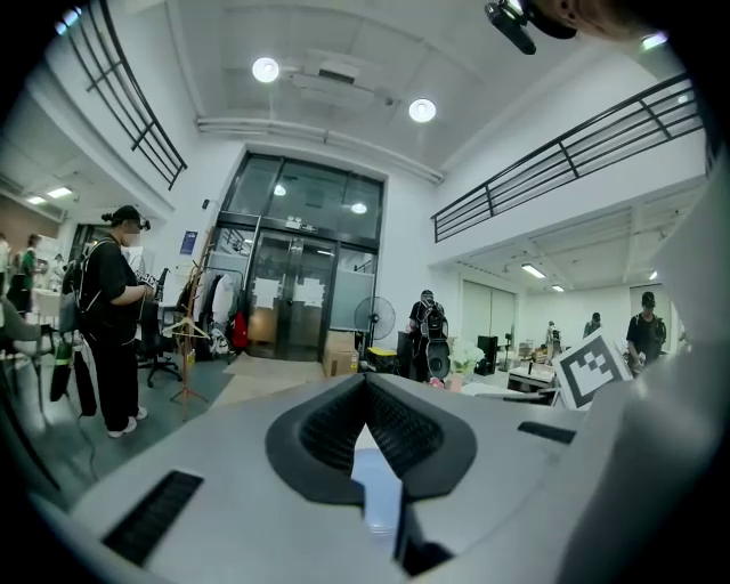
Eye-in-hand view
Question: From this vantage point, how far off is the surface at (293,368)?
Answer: Roughly 2.88 m from the viewpoint.

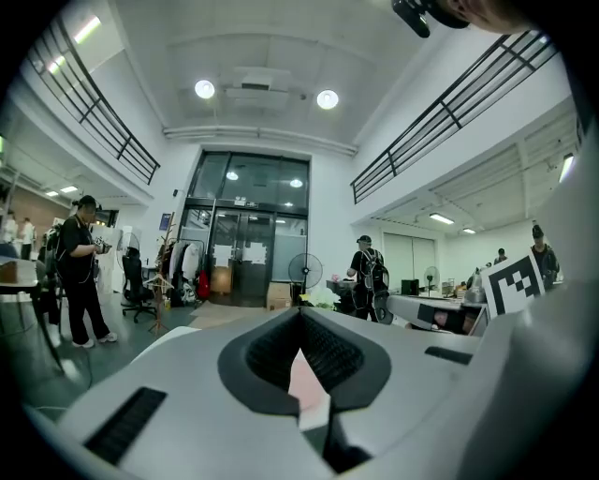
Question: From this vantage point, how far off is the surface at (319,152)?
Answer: Roughly 4.51 m from the viewpoint.

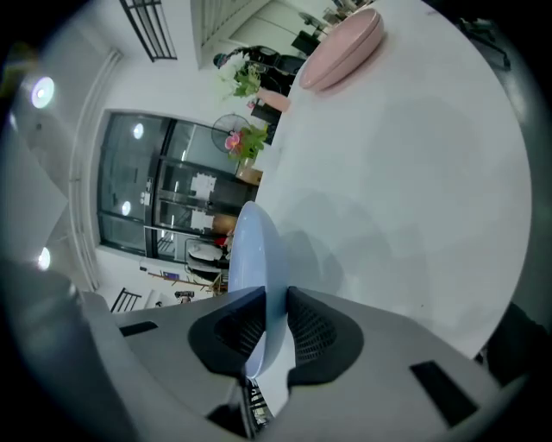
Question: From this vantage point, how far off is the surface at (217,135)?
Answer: Roughly 2.59 m from the viewpoint.

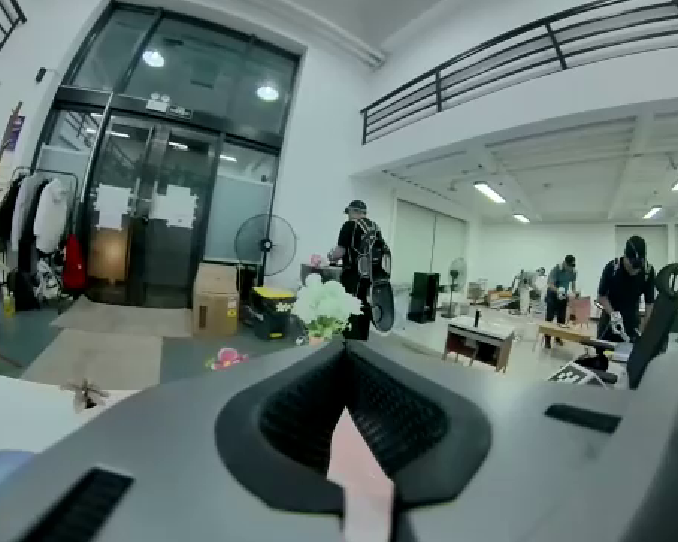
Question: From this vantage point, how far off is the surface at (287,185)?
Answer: Roughly 3.32 m from the viewpoint.

